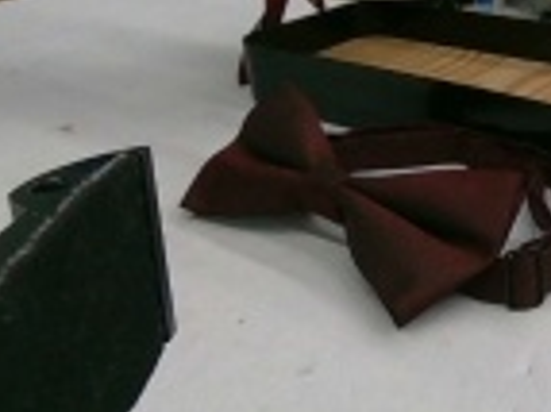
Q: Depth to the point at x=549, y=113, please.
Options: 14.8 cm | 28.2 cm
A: 28.2 cm
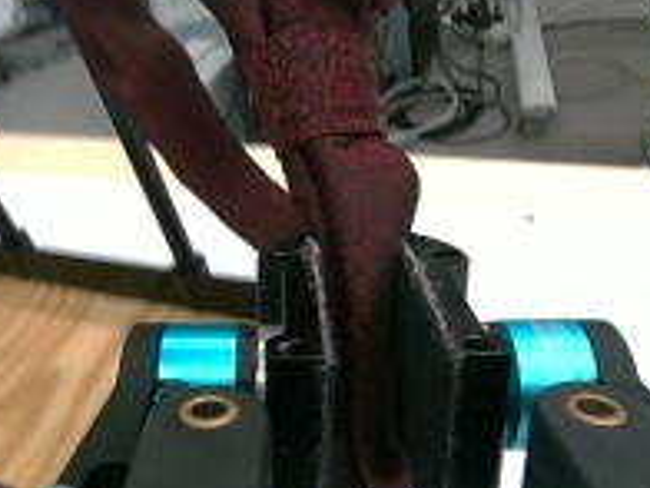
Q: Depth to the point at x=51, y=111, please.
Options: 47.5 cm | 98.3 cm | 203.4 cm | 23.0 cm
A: 203.4 cm
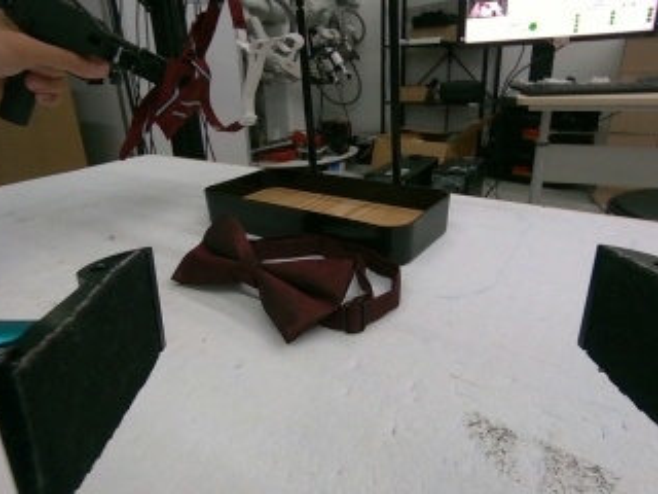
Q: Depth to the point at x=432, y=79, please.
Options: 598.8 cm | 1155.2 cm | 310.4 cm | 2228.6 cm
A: 310.4 cm
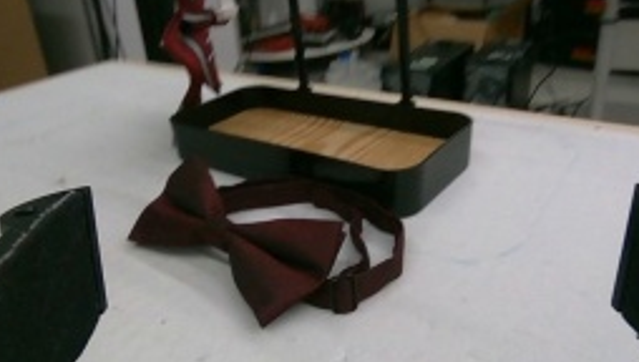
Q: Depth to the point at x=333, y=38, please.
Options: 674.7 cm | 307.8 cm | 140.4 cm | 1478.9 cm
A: 307.8 cm
